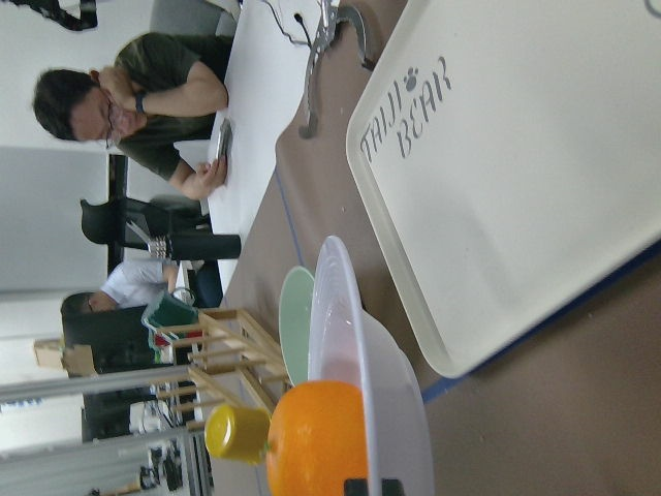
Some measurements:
From where this photo was taken, how far away is the surface at 654,348 (cm)?
23.6 cm
Quick one: depth of the surface at 581,241 (cm)?
26.6 cm
What margin of depth does the surface at 471,410 have over the surface at 528,285 (cm)?
5.3 cm
What's the range from the camera to the surface at 615,90 (cm)?
24.7 cm
What's the range from the camera to the surface at 279,47 (cm)?
91.5 cm
what depth is the surface at 245,159 at
Report lengths in cm.
114.5 cm
Please give distance of the surface at 615,90 from the surface at 528,285. Report lengths in cm.
12.1 cm
